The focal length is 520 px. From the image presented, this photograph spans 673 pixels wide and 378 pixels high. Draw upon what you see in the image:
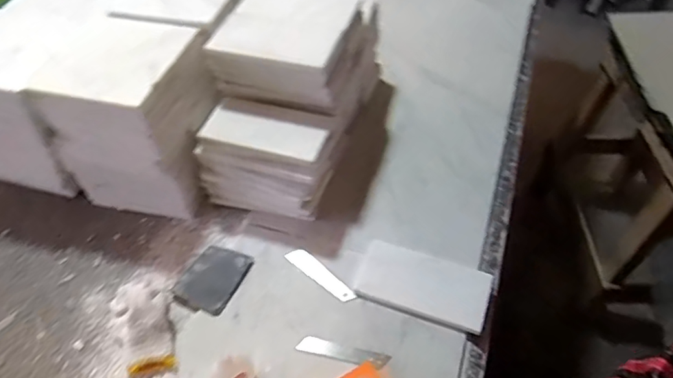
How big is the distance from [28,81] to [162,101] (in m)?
0.154

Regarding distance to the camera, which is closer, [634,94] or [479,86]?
[479,86]

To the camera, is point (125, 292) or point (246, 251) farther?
point (246, 251)

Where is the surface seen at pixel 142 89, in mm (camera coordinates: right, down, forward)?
(-218, -111, 576)

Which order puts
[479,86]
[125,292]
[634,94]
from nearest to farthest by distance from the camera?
1. [125,292]
2. [479,86]
3. [634,94]

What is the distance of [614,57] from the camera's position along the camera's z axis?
51.03 inches

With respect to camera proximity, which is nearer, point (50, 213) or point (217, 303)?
point (217, 303)

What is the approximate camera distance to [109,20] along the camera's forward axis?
665 millimetres

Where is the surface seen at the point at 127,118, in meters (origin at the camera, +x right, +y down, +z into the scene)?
(-0.230, -0.077, 0.566)

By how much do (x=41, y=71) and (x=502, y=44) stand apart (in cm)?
75.8

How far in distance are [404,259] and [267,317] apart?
18.2cm

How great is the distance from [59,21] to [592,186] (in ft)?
5.519

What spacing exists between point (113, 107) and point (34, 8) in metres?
0.259

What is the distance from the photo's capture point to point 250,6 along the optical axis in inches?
26.19

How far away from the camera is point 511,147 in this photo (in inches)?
30.69

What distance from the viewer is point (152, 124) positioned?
58.3 cm

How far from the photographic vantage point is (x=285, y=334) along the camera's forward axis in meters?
0.595

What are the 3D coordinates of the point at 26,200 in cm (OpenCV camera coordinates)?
(-44.5, 1.7, 74.0)

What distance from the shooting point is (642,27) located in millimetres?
1266

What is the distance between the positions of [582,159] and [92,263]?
1557 mm

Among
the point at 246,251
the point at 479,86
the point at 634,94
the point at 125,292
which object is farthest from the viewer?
the point at 634,94

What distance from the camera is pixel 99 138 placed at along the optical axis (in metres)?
0.617

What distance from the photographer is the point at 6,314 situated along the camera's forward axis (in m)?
0.632
